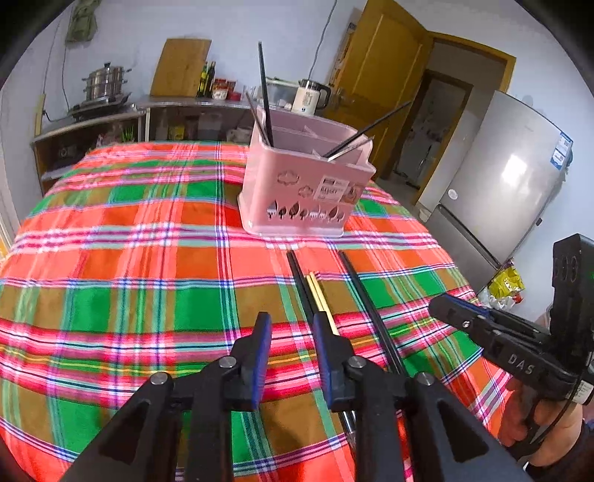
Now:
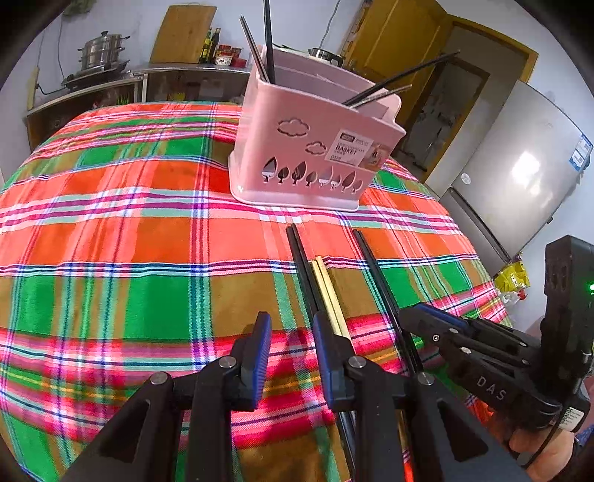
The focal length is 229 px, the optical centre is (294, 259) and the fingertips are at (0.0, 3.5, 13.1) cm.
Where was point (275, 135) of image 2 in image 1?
[275, 185]
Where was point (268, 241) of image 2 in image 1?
[273, 263]
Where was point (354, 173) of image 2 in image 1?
[337, 207]
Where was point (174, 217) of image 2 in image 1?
[204, 246]
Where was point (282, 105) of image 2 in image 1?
[279, 163]
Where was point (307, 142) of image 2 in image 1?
[299, 187]
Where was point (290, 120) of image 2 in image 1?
[285, 173]
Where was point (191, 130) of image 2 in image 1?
[205, 173]
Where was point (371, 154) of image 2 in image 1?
[348, 192]
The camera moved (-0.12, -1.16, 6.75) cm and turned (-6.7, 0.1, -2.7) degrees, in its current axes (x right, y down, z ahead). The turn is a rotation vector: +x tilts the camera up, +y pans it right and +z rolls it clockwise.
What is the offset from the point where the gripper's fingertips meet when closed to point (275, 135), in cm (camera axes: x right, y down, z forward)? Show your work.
Match in image 1: (275, 185)
Lens distortion: too large to triangulate
Estimated depth: about 16.0 cm
Right of the camera: about -1.5 cm
Down from the camera: about -9.7 cm
From the fingertips = (right, down, depth) - fingertips = (-1.5, -9.7, 16.0) - (0.0, 3.5, 13.1) = (-1.5, -13.2, 2.9) cm
Between the fingers? no
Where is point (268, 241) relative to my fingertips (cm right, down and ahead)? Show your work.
Match in image 1: (273, 263)
Lens distortion: small
Corrected for the turn = (273, 263) rotated by (6.7, -0.1, 2.7) degrees = (273, 235)
Disparity in y = 235 - 241 = -6 px, too small to triangulate
Estimated depth: about 18.0 cm
Right of the camera = (x - centre x) * depth / focal length = (268 - 294) * 18.0 / 229 = -2.0 cm
Down from the camera = (y - centre y) * depth / focal length = (241 - 259) * 18.0 / 229 = -1.4 cm
From the fingertips = (right, down, depth) - fingertips = (-2.0, -1.4, 18.0) - (0.0, 3.5, 13.1) = (-2.0, -4.9, 4.9) cm
Between the fingers? no
